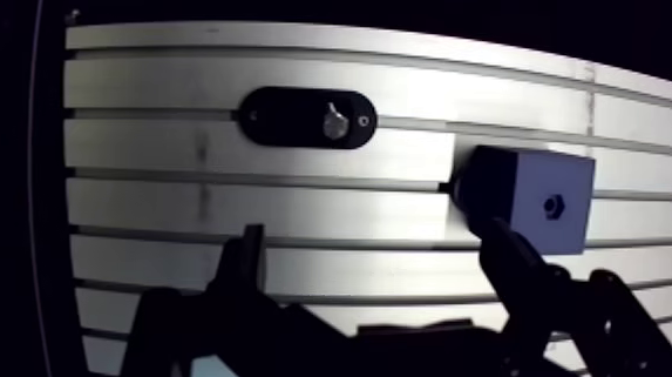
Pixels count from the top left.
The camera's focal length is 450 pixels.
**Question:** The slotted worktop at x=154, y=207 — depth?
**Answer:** 0.344 meters

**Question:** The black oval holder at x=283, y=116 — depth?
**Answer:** 0.331 meters

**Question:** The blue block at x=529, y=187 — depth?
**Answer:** 0.299 meters

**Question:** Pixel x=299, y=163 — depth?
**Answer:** 0.350 meters

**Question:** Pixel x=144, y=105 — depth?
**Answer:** 0.329 meters

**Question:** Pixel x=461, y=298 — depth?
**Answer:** 0.391 meters

